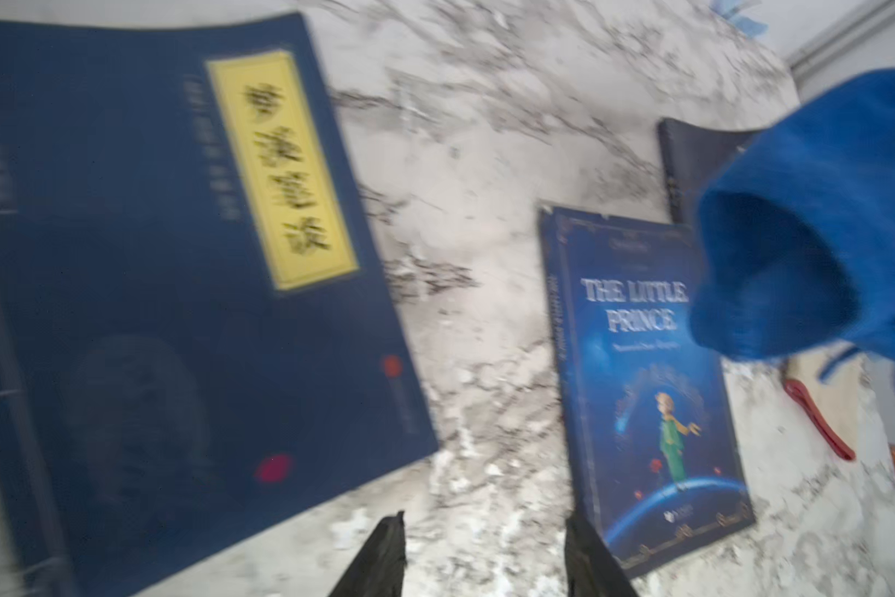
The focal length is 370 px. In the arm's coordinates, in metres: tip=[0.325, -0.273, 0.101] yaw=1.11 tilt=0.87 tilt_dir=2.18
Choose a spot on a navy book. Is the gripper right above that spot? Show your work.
Navy book: at (193, 379)
Going straight down, the gripper lands at: (381, 482)
Error right in the image ~ -0.074 m
Error up in the image ~ 0.038 m
Image right, in the arm's axes = (cos(yaw), sin(yaw)) = (cos(1.11), sin(1.11)) = (0.445, 0.896)
Image up, in the arm's axes = (-sin(yaw), cos(yaw)) = (-0.896, 0.445)
Move = error right * image right + error up * image up = -0.074 * (0.445, 0.896) + 0.038 * (-0.896, 0.445) = (-0.067, -0.049) m
Goal = tip + move = (0.325, -0.273) + (-0.067, -0.049) = (0.258, -0.322) m
Length of the move = sqrt((-0.067)**2 + (-0.049)**2) = 0.083 m
Lined up (within 0.02 m)? 0.083 >= 0.02, so no
